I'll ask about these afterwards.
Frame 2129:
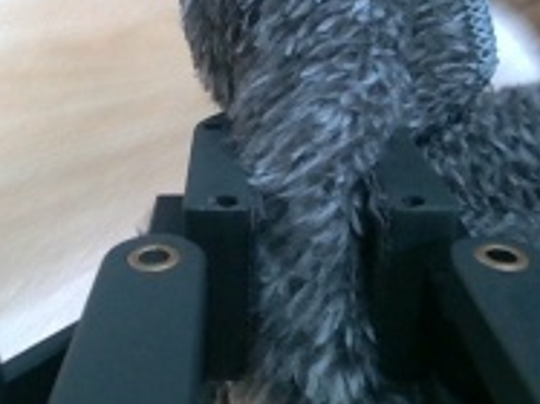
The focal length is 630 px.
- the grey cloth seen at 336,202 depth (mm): 90
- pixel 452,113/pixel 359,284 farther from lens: pixel 452,113
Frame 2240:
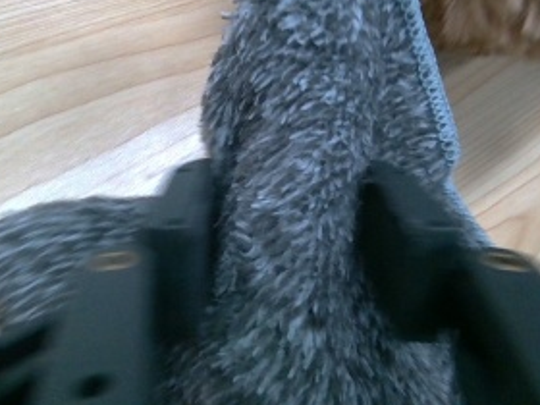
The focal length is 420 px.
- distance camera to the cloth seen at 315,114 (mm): 93
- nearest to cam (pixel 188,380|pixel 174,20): pixel 188,380
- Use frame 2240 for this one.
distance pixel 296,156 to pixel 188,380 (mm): 52
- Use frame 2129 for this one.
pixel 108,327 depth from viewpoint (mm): 64
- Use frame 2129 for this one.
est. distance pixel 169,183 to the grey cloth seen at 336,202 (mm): 149
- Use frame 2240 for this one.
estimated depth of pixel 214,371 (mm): 84
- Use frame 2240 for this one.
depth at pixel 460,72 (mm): 193
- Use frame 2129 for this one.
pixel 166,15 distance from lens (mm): 288
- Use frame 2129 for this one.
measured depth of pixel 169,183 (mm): 231
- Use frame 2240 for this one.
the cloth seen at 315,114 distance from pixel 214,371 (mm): 58
